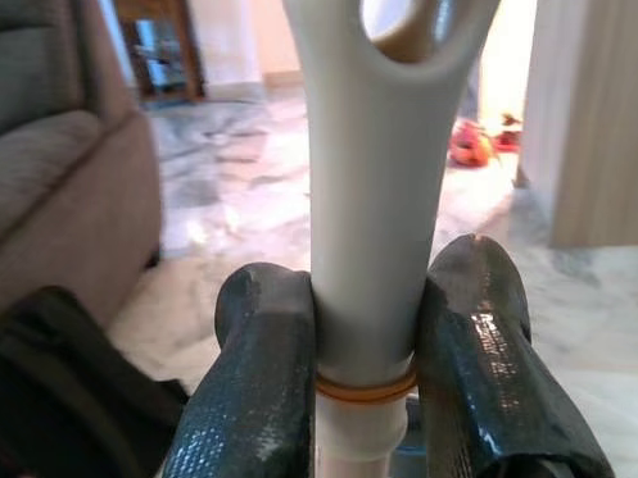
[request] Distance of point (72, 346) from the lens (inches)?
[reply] 35.3 inches
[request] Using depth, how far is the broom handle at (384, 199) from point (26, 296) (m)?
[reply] 0.977 meters
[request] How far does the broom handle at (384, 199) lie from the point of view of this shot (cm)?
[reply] 7.5 centimeters
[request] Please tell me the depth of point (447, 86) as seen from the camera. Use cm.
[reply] 6.8 centimeters
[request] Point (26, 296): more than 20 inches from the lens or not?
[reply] Yes
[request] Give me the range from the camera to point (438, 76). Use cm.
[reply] 6.6 centimeters
